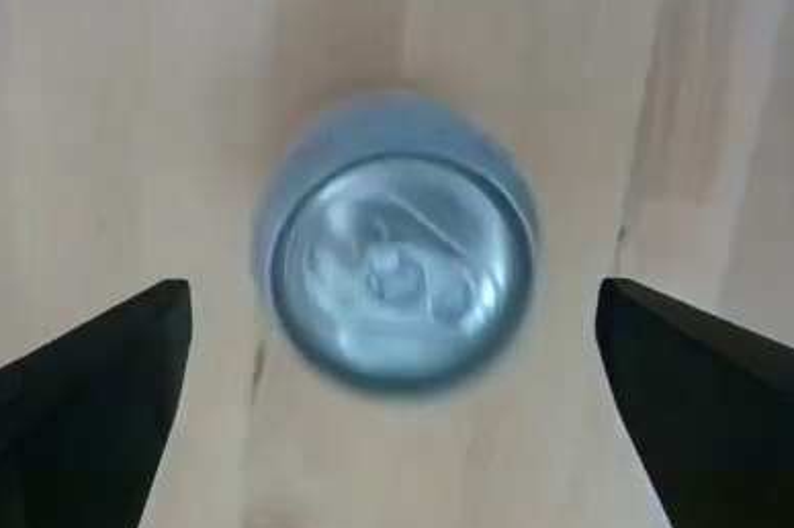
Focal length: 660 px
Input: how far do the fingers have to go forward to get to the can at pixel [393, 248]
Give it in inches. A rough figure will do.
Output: Around 1 in to go.
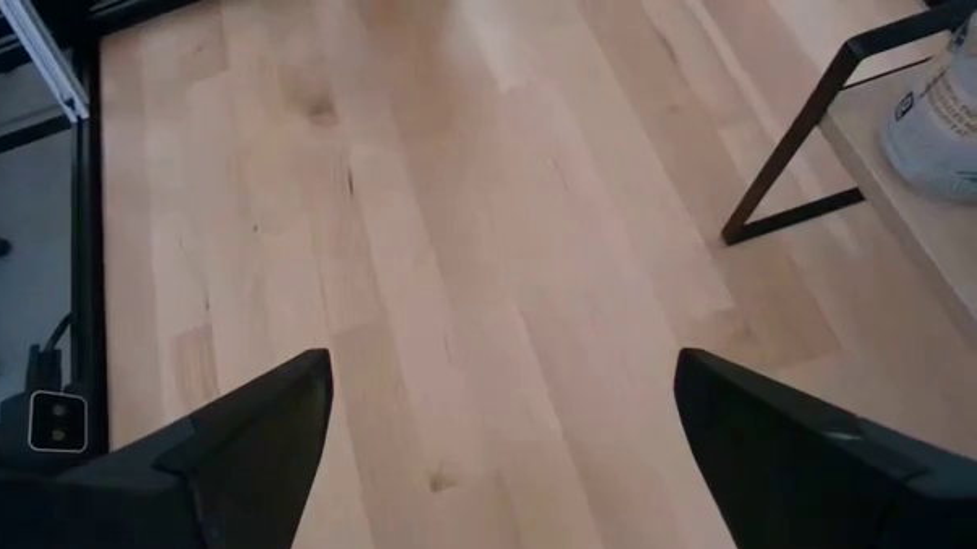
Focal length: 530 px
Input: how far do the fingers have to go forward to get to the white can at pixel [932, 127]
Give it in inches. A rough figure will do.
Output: Around 4 in to go.
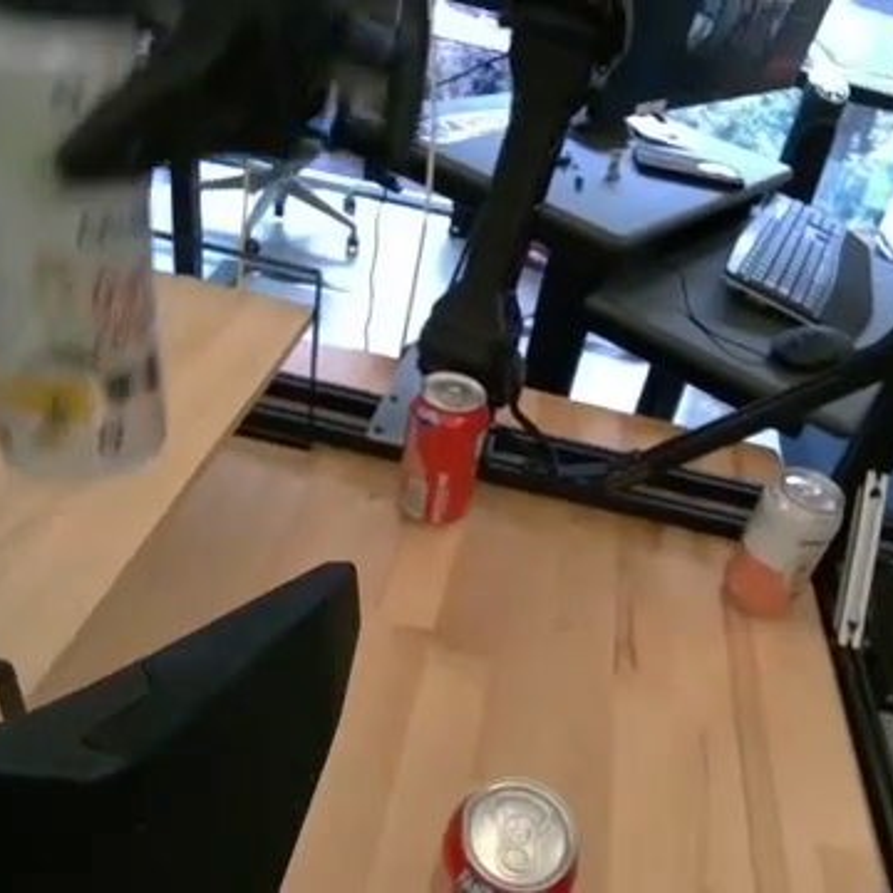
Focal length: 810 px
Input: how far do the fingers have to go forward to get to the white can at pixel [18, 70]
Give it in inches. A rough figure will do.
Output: Around 5 in to go.
